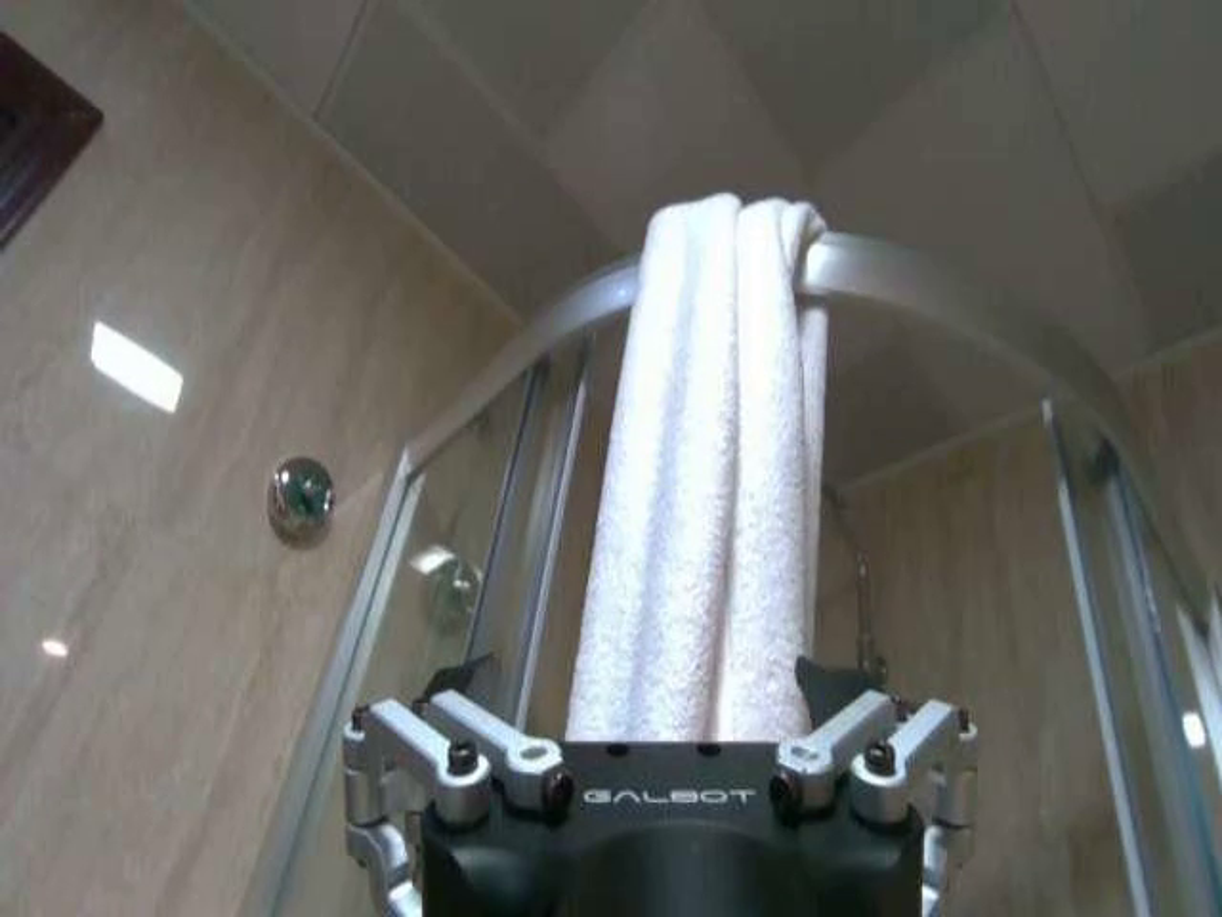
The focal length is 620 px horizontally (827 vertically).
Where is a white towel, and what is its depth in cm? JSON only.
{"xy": [701, 568], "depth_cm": 42.8}
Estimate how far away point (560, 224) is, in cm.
111.0
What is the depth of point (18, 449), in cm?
72.3
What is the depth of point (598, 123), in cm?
97.0
